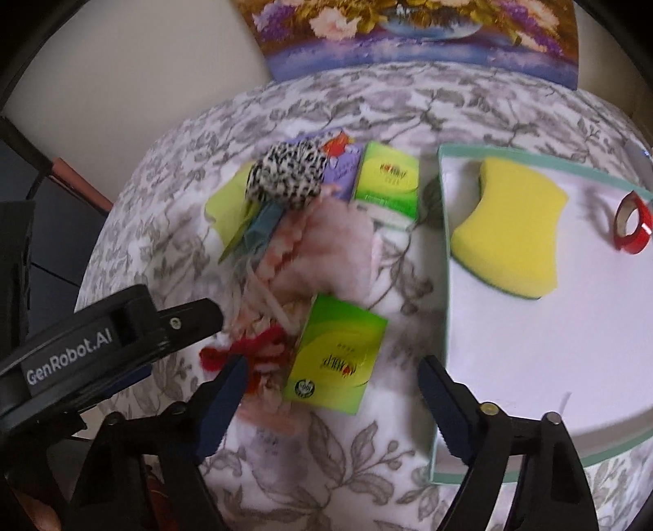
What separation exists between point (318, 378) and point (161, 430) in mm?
89

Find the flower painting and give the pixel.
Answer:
(408, 36)

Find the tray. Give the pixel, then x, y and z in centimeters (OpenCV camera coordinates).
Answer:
[503, 361], at (11.1, 4.7, 12.8)

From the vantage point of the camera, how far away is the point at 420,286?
0.544ft

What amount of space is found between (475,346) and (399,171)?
0.136 meters

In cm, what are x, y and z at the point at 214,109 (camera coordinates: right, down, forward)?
(-27.7, -42.5, 43.7)

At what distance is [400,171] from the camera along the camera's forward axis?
171 millimetres

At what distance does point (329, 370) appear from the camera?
0.134m

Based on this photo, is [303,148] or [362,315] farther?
[303,148]

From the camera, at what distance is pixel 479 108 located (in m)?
0.202

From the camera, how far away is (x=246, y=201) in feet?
0.619

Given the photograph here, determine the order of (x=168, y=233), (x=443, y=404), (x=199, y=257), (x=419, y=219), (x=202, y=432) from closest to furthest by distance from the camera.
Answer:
(x=202, y=432), (x=443, y=404), (x=419, y=219), (x=199, y=257), (x=168, y=233)

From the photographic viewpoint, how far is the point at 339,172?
19.8cm

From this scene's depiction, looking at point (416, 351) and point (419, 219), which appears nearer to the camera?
point (416, 351)

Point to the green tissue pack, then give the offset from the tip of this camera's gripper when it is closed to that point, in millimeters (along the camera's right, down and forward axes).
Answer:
[336, 353], offset (2, 0, 8)

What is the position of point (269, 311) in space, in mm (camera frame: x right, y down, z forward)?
(-40, 15, 162)

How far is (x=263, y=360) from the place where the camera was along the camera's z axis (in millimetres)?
139

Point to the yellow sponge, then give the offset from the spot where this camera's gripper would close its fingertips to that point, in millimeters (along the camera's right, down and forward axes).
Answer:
(514,228), offset (114, -74, -6)

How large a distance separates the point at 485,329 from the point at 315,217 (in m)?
0.139

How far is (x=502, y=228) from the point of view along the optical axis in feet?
0.413

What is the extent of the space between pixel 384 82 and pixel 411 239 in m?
0.275
